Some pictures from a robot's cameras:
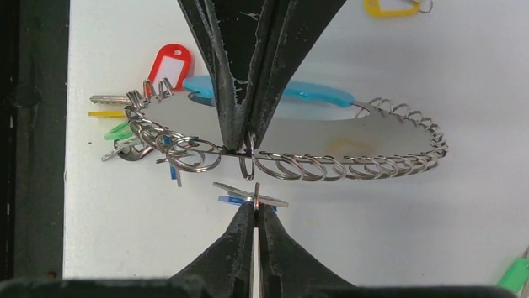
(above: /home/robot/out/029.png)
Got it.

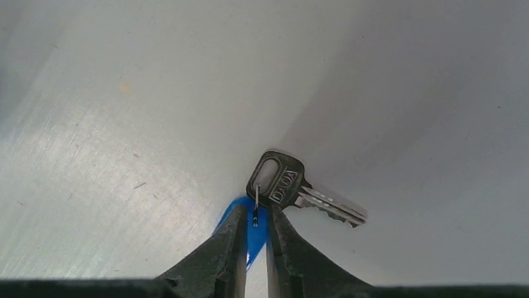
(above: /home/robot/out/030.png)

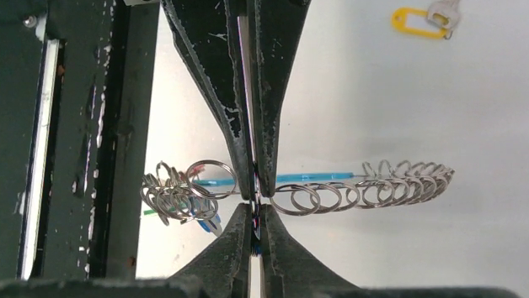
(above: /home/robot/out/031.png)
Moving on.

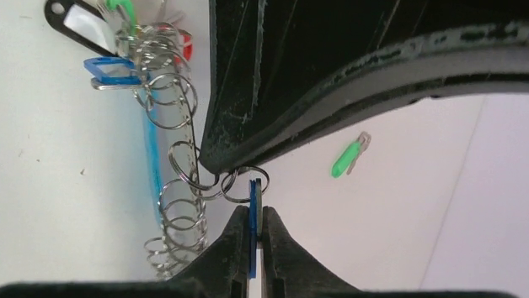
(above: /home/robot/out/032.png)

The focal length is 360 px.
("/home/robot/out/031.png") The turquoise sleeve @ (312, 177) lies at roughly 11.9 inches from the camera.
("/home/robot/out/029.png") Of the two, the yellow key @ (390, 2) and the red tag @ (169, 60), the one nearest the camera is the red tag.
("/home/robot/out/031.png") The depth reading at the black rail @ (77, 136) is 12.4 inches.
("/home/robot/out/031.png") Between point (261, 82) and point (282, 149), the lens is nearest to point (261, 82).
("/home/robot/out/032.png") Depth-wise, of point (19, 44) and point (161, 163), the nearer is point (19, 44).
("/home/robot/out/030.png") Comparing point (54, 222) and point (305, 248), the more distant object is point (54, 222).
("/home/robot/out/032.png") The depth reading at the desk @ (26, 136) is 8.3 inches.
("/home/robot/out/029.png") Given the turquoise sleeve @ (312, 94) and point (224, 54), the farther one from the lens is the turquoise sleeve @ (312, 94).
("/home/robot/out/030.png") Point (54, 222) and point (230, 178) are 3.3 inches apart.
